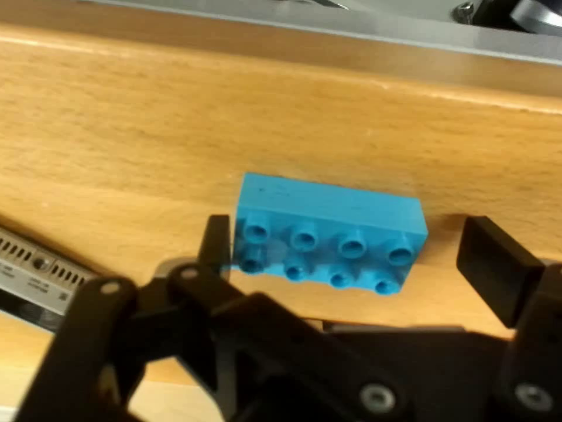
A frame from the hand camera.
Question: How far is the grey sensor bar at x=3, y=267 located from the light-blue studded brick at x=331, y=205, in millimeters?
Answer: 138 millimetres

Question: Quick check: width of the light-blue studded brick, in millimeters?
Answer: 35 millimetres

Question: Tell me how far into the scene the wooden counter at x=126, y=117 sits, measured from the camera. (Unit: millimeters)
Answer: 146 millimetres

